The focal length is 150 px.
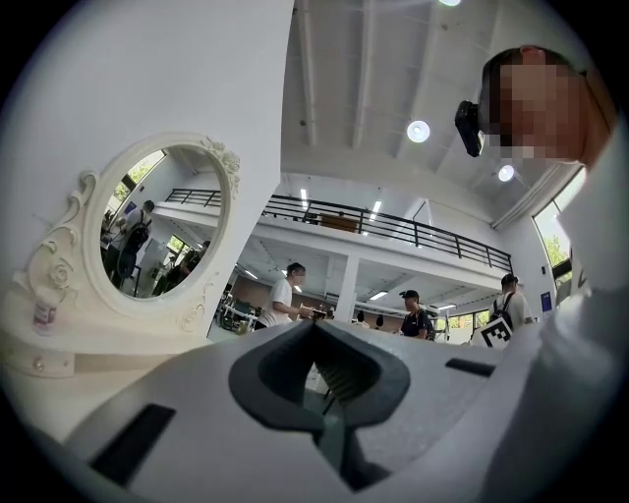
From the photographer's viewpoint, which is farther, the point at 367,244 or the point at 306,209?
the point at 306,209

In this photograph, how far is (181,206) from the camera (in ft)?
11.970

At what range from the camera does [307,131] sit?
11.847 feet

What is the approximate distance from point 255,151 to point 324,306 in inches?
239.22

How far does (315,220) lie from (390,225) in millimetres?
1853

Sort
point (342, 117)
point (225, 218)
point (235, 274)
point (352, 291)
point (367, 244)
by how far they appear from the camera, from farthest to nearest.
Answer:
point (235, 274) → point (342, 117) → point (367, 244) → point (352, 291) → point (225, 218)

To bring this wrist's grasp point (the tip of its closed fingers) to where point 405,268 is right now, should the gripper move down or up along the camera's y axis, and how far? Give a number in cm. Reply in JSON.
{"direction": "down", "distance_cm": 35.4}

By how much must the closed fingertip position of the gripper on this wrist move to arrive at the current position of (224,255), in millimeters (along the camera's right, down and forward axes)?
(-457, -12, 578)

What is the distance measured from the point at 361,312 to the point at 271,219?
273.6 cm

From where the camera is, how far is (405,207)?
4451mm

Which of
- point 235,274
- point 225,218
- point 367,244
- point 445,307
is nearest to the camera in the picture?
point 225,218

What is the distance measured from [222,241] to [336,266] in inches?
123.46

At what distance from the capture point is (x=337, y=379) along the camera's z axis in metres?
0.076

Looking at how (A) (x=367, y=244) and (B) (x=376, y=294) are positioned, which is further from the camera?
(B) (x=376, y=294)

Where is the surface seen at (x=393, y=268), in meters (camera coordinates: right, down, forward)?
(1.633, 0.422, 2.755)

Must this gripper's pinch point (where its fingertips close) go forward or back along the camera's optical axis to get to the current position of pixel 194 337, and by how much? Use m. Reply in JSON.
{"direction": "forward", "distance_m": 0.392}

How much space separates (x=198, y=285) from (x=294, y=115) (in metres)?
4.708

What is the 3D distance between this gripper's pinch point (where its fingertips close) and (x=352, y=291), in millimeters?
2458

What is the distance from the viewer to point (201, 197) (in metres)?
3.781

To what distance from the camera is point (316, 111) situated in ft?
10.551

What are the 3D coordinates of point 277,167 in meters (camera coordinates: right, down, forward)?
(-0.271, -0.623, 1.045)

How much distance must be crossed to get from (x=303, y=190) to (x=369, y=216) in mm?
2746

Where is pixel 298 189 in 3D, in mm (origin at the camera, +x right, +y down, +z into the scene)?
(-529, -2153, 5171)

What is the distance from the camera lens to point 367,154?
3903 millimetres

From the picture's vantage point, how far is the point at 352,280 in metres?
2.465

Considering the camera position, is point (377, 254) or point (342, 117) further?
point (342, 117)

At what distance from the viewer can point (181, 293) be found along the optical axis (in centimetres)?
43.9
